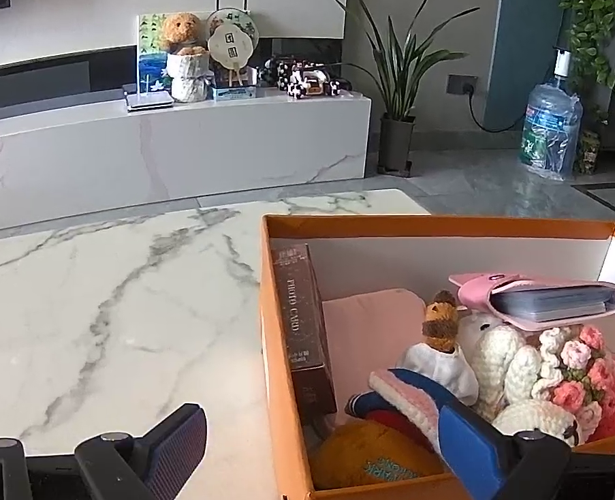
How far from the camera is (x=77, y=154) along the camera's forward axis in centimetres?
140.4

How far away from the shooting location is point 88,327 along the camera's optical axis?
393mm

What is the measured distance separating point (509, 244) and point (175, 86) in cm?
142.4

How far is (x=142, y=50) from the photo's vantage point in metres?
1.54

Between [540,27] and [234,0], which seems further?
[540,27]

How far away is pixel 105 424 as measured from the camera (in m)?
0.31

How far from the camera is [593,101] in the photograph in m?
2.13

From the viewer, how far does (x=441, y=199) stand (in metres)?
1.72

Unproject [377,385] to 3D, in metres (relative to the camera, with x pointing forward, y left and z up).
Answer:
(0.230, -0.033, -0.063)

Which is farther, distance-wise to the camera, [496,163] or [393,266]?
[496,163]

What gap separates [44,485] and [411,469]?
0.557ft

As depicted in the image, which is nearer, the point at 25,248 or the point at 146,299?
the point at 146,299

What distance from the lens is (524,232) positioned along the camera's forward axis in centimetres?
35.4

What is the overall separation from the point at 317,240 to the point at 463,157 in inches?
78.63

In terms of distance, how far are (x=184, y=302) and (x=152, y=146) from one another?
117.7 cm

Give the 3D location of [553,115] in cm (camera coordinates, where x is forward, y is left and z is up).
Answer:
(197.4, -105.4, 60.2)

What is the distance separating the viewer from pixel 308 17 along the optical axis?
172.2 centimetres
